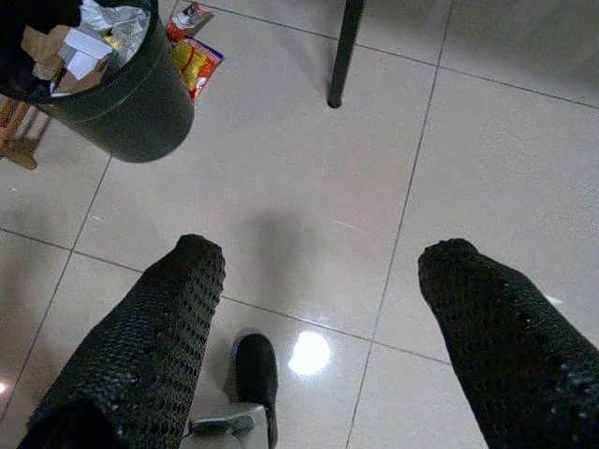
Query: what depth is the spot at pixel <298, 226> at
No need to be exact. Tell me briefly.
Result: It's roughly 0.70 m from the lens.
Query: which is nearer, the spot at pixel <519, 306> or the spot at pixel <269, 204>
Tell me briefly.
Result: The spot at pixel <519, 306>, I think.
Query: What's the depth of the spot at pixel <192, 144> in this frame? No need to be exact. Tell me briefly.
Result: That's 0.74 m.
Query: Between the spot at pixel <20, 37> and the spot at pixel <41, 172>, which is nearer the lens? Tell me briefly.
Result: The spot at pixel <20, 37> is in front.
